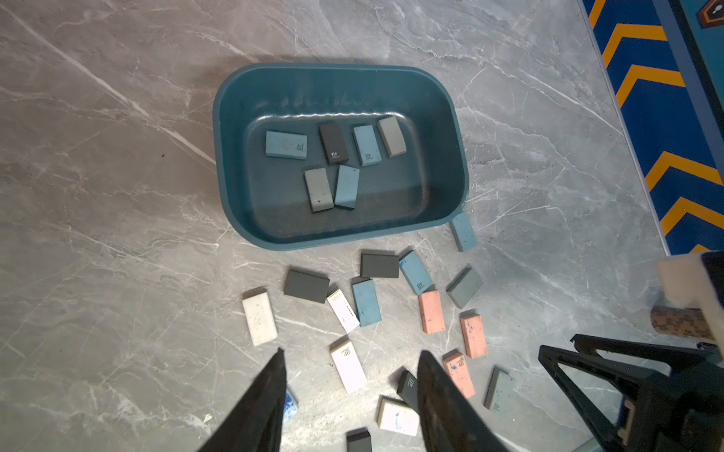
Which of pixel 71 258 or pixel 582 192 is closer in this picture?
pixel 71 258

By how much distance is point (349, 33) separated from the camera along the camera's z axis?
13.36 inches

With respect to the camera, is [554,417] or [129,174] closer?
[129,174]

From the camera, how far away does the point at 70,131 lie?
0.245 m

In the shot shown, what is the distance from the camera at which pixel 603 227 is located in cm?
40.3

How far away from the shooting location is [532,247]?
363 mm

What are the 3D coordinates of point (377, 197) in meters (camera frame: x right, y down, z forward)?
(0.028, -0.028, 0.310)

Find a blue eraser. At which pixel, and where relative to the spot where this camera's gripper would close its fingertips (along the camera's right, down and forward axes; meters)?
(463, 231), offset (0.141, -0.039, 0.232)

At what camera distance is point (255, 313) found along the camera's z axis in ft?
0.830

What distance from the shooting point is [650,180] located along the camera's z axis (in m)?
0.495

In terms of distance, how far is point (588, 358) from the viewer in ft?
0.639

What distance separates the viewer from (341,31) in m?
0.336

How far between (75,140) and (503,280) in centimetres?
50.5

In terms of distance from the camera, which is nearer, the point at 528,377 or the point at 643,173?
the point at 528,377

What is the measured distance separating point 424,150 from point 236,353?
0.305m

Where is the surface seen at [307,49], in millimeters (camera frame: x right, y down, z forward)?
(-59, -204, 320)

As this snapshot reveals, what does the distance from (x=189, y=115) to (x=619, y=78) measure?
0.766 meters

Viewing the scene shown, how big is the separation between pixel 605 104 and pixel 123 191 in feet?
2.367
